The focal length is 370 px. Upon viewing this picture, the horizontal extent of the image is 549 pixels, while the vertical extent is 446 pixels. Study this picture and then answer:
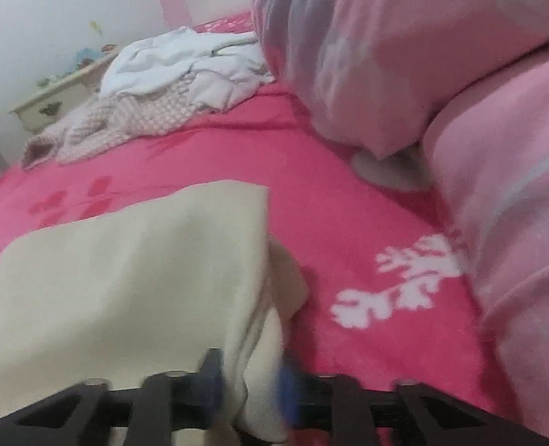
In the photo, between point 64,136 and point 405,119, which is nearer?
point 405,119

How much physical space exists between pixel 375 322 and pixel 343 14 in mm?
167

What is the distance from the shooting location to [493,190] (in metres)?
0.113

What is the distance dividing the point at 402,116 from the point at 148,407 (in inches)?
7.45

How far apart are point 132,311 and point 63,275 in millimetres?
61

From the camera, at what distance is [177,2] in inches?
45.87

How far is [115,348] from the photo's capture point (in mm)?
132

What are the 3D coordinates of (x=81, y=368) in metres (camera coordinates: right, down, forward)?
(-0.079, 0.058, 0.132)

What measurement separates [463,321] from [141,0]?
5.074ft

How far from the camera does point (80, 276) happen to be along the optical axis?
0.530 ft

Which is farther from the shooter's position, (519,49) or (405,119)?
(405,119)

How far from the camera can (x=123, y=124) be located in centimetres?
54.5

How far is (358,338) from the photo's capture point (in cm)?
18.8

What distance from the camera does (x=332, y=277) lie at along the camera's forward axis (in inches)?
8.94

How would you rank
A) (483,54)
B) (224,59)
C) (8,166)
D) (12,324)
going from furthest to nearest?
(8,166), (224,59), (12,324), (483,54)

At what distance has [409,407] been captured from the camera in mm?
72

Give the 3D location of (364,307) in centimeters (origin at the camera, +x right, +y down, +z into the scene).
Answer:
(5.1, 4.6, 20.3)

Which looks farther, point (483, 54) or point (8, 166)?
point (8, 166)

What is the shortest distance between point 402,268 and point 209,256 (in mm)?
125

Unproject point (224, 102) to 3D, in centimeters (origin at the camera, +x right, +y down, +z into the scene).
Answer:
(-6.7, -16.7, 50.1)

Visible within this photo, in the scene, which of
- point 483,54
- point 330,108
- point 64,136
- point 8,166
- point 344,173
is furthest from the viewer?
point 8,166

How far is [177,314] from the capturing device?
0.134 meters

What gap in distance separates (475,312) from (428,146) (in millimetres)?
91
